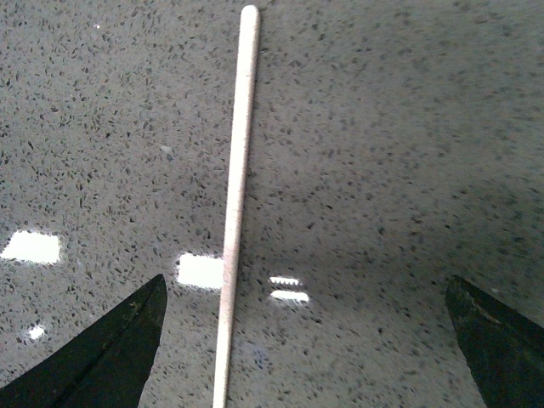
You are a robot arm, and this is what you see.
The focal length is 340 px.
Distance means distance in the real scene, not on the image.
Judging from the image, how far is the spot at pixel (59, 339) from the spot at pixel (73, 214)?
6.4 centimeters
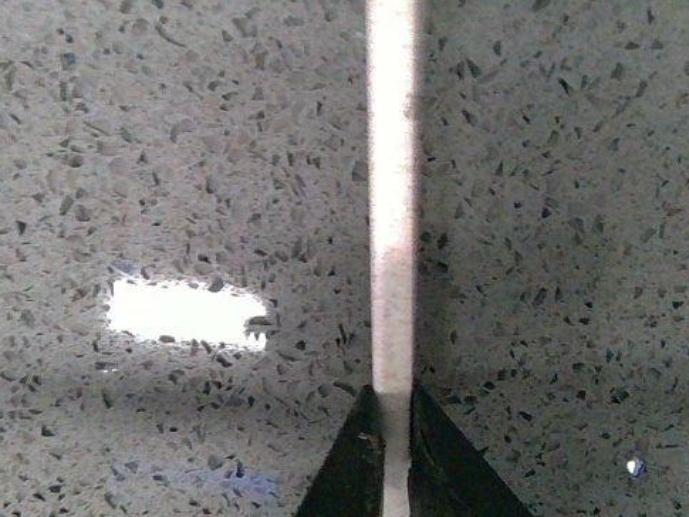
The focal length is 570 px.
Judging from the image, how far is the spot at pixel (415, 100) from the spot at pixel (247, 222)?
3.4 centimeters
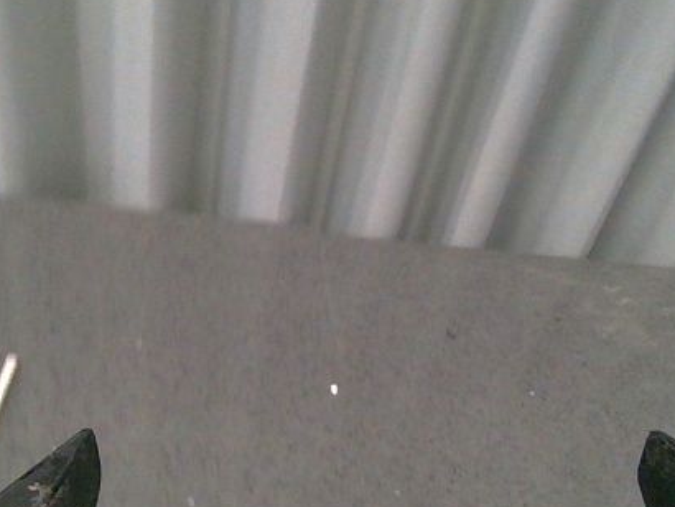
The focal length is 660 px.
Judging from the image, how far is the spot at pixel (46, 232) from the spot at pixel (512, 275)?
46.1 centimeters
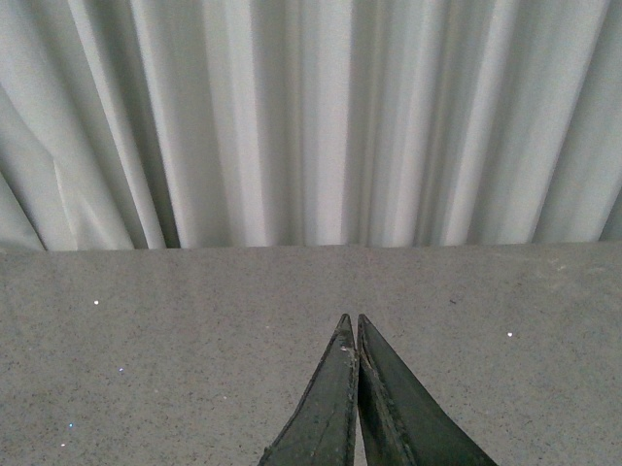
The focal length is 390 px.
Judging from the image, how far is the spot at pixel (371, 173) from the spot at pixel (4, 261)?
65.4 centimeters
